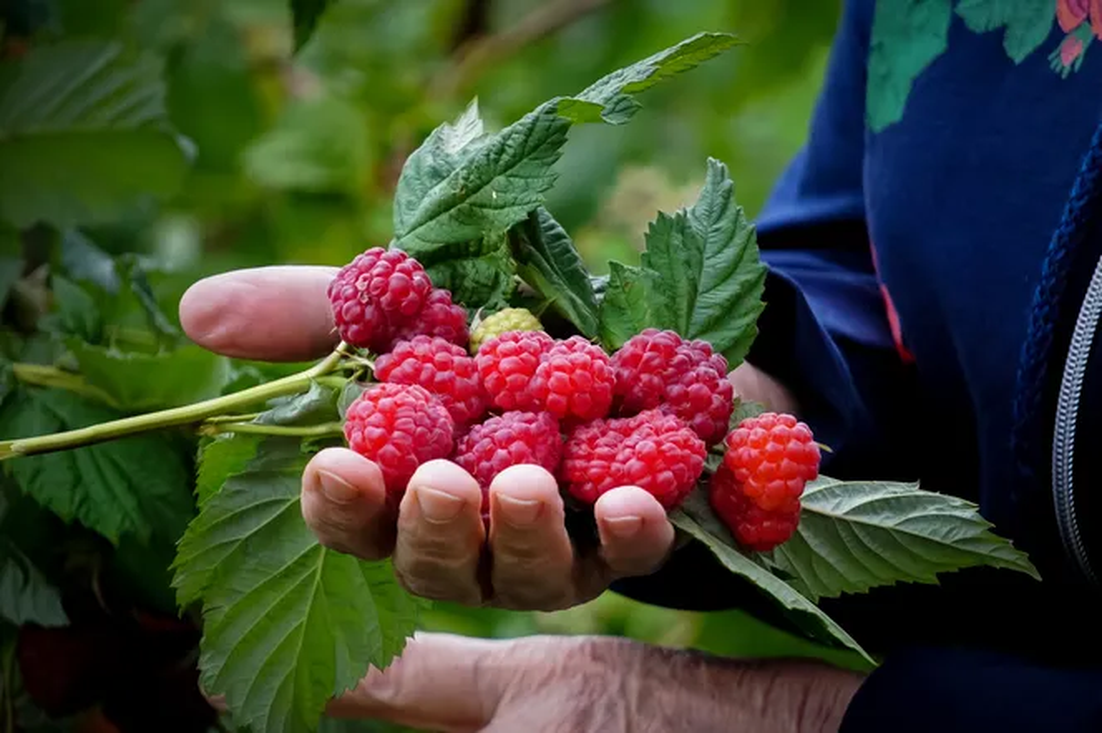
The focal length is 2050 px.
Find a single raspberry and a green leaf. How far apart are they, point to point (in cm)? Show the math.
Single raspberry: at (633, 458), depth ~ 43.9 cm
Green leaf: at (518, 156), depth ~ 47.7 cm
Gap across the image ~ 7.3 cm
Depth gap = 47.7 - 43.9 = 3.8 cm
Distance = sqrt(gap across the image**2 + depth gap**2) = sqrt(7.3**2 + 3.8**2) = 8.2 cm
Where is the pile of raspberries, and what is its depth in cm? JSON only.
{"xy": [558, 403], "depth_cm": 44.5}
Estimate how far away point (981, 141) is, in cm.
56.0
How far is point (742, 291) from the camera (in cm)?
49.3
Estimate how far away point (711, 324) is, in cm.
49.3
